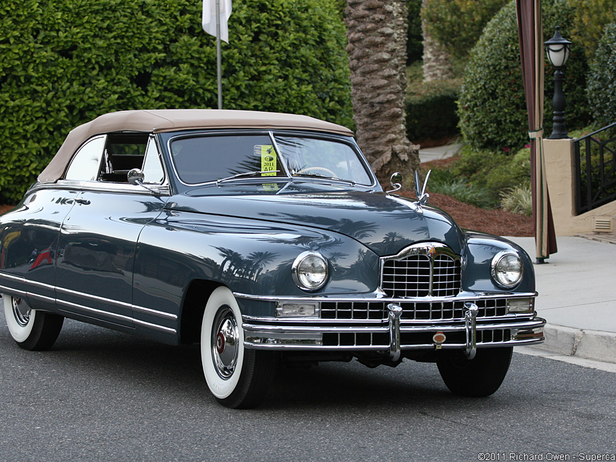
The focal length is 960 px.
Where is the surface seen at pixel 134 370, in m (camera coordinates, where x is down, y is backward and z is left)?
(0.99, -6.77, 1.23)

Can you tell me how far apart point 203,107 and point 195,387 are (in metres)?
10.6

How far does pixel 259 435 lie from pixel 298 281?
844 millimetres

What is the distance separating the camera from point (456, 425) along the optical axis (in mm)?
5343

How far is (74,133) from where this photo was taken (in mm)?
7712

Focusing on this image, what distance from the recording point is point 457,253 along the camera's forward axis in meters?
5.61

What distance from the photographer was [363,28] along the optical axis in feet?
47.4

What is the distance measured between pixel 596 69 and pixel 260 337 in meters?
14.5

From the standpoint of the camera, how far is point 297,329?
512 centimetres

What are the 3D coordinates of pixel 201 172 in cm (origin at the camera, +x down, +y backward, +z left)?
(-39, -645, 72)

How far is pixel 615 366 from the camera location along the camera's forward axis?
275 inches

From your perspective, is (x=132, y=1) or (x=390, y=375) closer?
(x=390, y=375)

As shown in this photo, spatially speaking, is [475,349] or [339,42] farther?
[339,42]

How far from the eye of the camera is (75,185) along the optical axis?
724 centimetres

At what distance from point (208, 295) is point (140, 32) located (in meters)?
10.7

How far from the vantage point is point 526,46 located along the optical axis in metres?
10.9

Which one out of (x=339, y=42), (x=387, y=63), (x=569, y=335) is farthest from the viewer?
(x=339, y=42)

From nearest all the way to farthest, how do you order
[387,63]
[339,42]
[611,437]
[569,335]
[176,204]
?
[611,437], [176,204], [569,335], [387,63], [339,42]

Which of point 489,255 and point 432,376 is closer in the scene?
point 489,255

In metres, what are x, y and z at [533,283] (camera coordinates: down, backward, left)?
(0.32, -5.82, -1.37)

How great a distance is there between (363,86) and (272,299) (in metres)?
9.84

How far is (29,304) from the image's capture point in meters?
7.20

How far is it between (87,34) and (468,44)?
2180 cm
